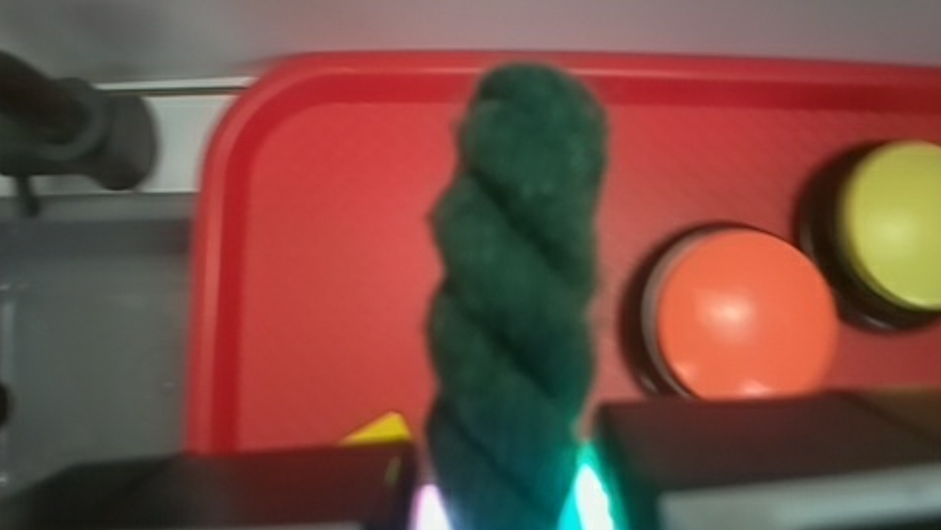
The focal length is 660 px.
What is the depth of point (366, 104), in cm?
28.8
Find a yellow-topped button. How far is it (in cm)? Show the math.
Position in the image: (918, 215)
Endpoints: (922, 143), (922, 308)
Span in pixels = 308 - 143 = 165 px
True span ≈ 6.9 cm
Distance = focal length × true span / span in pixels = 660 × 6.9 / 165 = 27.6 cm
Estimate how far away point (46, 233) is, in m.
0.284
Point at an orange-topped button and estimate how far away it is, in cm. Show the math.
Position in the image: (737, 308)
Endpoints: (644, 313), (834, 313)
Span in pixels = 834 - 644 = 190 px
True span ≈ 7.4 cm
Distance = focal length × true span / span in pixels = 660 × 7.4 / 190 = 25.7 cm
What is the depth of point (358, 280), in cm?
27.8
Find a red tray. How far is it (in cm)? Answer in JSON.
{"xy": [328, 169], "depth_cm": 28.3}
